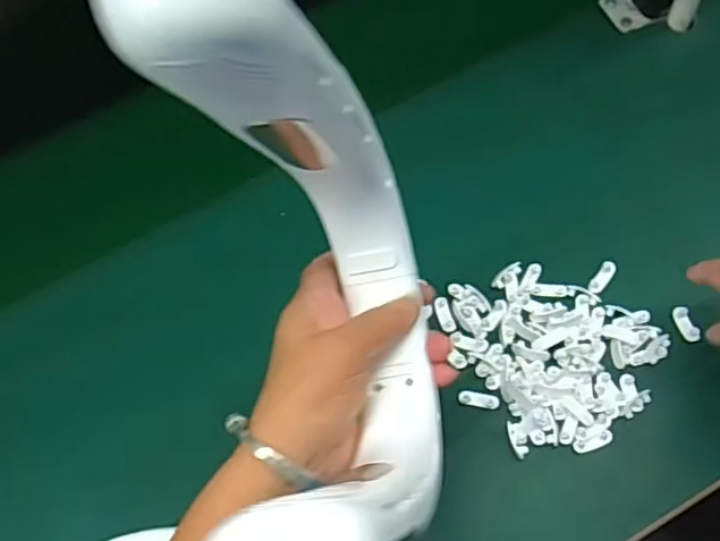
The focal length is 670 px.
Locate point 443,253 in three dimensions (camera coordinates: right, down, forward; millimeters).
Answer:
(69, -11, 526)

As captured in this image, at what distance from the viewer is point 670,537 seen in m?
1.088

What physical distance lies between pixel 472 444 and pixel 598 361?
0.108 metres

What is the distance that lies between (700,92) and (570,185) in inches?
5.34

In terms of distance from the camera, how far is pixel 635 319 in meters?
0.460

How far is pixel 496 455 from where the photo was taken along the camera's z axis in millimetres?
440

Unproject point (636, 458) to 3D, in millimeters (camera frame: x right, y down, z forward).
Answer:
(192, 129, 422)

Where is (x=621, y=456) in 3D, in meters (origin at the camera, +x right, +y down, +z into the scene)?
(0.181, 0.127, 0.424)

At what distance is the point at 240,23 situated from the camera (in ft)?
0.692

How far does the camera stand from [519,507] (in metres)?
0.422

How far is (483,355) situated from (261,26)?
1.017ft

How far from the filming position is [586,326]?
46.5 centimetres

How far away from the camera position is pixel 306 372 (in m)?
0.324

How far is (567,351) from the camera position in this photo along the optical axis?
1.506 ft

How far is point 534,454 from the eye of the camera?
432 millimetres

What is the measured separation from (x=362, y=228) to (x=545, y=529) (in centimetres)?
23.1
